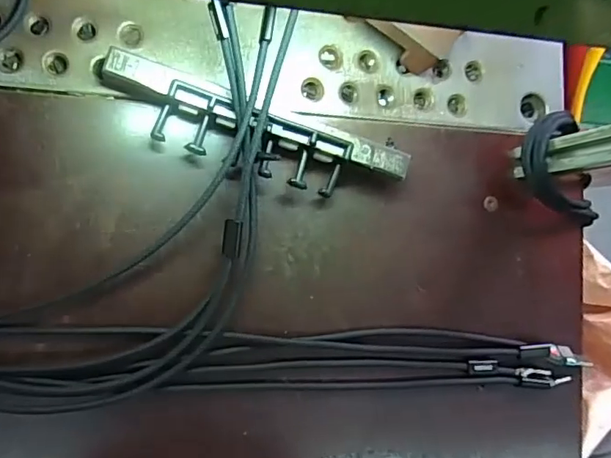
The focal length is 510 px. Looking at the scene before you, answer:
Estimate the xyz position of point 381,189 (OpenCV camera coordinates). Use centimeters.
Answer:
(4.5, -2.4, 32.3)

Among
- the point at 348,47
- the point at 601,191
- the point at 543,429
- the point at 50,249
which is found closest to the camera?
the point at 50,249

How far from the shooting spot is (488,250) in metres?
0.35

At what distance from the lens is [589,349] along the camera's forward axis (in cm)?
86.0

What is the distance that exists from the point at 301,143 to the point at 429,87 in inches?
4.03

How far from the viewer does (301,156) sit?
295 millimetres

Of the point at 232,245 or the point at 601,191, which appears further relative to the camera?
the point at 601,191

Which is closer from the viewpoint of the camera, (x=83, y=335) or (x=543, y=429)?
(x=83, y=335)

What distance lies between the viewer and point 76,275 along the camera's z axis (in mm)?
267

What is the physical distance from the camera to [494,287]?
348mm

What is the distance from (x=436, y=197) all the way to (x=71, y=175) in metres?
0.22

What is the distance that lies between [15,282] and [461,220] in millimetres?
268

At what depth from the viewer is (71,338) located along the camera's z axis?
0.878ft

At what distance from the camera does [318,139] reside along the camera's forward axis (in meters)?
0.29

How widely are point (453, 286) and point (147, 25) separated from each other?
24.4cm

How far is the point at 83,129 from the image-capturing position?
26.9 centimetres

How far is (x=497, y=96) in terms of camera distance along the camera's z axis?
35.3cm

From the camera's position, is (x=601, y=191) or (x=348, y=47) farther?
(x=601, y=191)

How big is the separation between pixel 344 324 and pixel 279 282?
1.90 inches

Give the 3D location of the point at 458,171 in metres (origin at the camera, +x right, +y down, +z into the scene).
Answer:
(0.096, -0.037, 0.340)

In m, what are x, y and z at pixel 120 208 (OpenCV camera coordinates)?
(-0.103, -0.011, 0.274)

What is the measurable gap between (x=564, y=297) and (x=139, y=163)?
0.943ft

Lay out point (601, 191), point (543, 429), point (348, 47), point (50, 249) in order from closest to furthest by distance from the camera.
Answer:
point (50, 249) < point (348, 47) < point (543, 429) < point (601, 191)
